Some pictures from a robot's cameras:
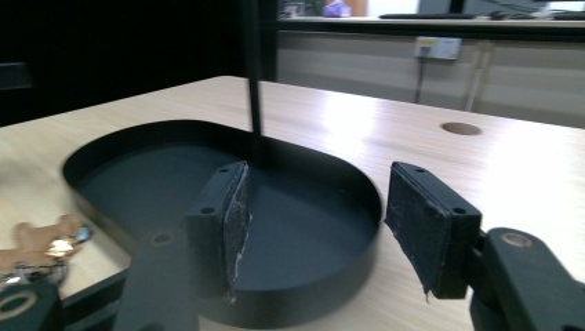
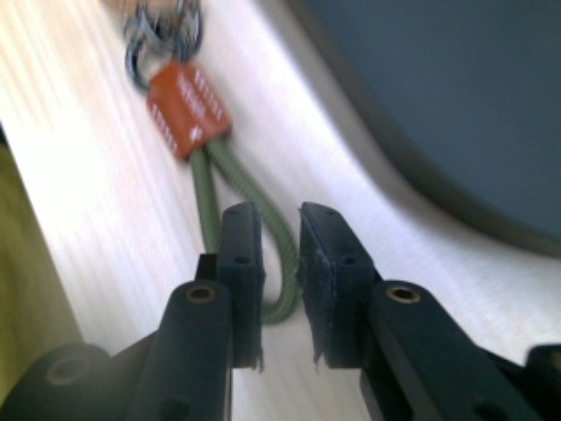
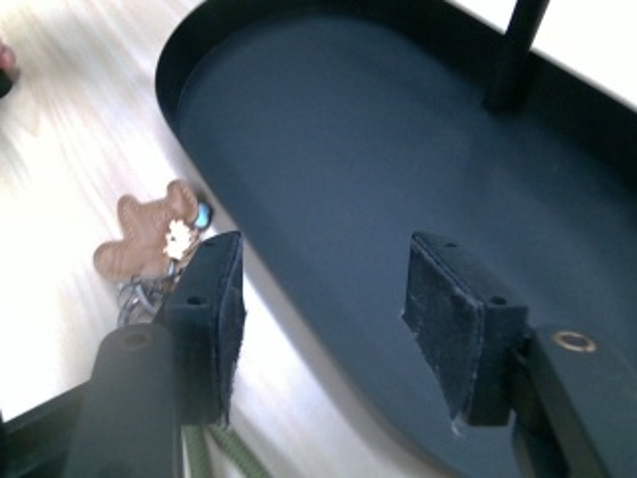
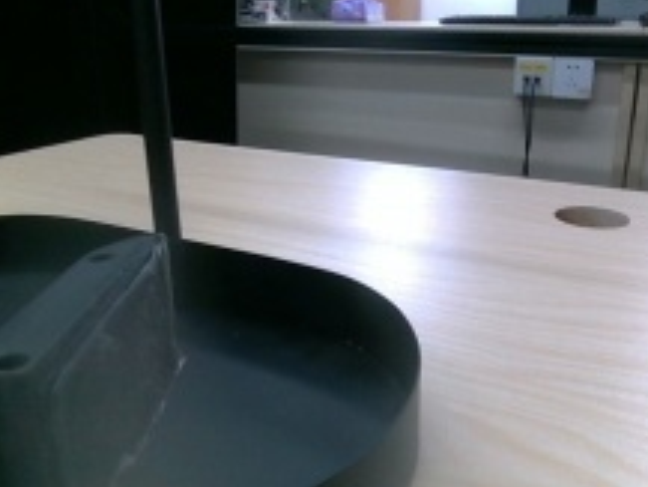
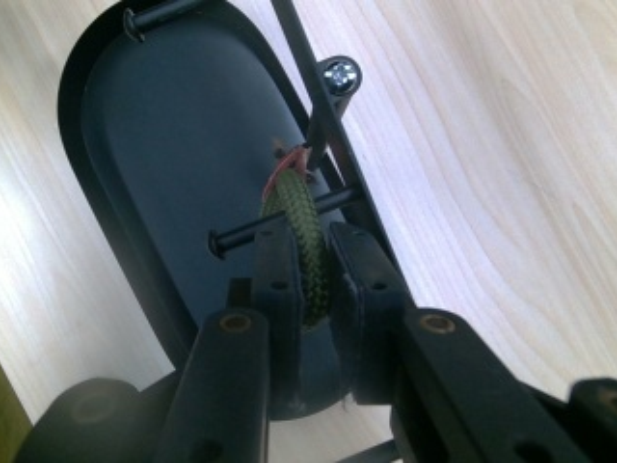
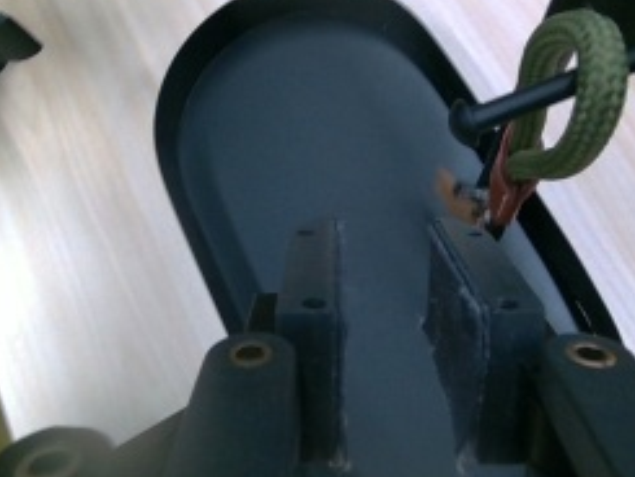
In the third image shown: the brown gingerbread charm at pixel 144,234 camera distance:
7.5 inches.
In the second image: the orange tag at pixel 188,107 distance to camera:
5.5 inches.
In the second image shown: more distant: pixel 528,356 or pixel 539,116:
Pixel 539,116.
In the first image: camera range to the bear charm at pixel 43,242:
7.9 inches.
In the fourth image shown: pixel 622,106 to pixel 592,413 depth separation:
43.6 inches.
